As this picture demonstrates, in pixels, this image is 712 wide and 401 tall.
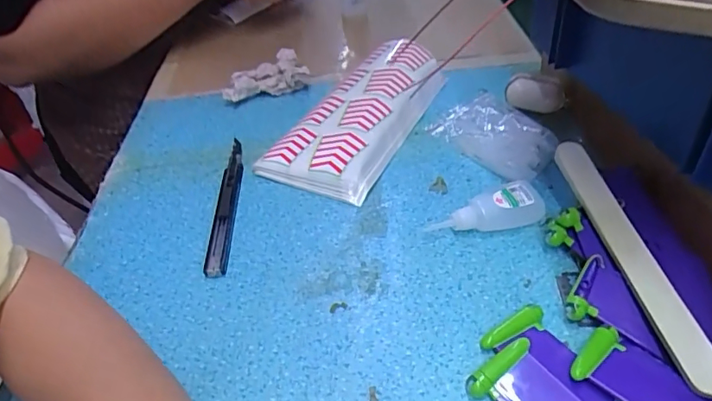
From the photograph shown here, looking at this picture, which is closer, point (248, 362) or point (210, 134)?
point (248, 362)

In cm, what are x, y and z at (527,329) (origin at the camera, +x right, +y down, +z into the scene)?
(10.2, 7.7, 29.8)

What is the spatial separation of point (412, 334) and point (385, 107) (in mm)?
209

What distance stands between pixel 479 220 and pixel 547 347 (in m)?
0.10

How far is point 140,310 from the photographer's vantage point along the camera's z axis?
0.34m

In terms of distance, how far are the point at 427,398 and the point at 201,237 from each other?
0.20 m

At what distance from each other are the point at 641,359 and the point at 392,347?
0.14 metres

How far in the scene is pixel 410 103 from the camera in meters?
0.47

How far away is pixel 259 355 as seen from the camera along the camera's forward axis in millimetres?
308

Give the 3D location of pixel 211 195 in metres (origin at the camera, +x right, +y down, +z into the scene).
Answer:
(-0.119, -0.004, 0.413)

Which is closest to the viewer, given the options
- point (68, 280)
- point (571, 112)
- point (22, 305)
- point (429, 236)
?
point (22, 305)

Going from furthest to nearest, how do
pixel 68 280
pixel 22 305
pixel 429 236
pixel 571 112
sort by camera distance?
pixel 571 112, pixel 429 236, pixel 68 280, pixel 22 305

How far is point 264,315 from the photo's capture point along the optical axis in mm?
330

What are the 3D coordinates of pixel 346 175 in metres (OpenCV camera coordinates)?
(-0.008, -0.019, 0.397)

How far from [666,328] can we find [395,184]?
212mm

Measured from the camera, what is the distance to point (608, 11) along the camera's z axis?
0.23 meters

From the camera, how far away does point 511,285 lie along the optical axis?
13.14 inches

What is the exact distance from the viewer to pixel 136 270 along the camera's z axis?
366mm

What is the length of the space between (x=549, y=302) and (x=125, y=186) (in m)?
0.35

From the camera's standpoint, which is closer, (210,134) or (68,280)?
(68,280)

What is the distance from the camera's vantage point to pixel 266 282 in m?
0.35

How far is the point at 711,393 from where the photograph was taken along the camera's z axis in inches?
9.99

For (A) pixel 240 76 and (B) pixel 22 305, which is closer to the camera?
(B) pixel 22 305
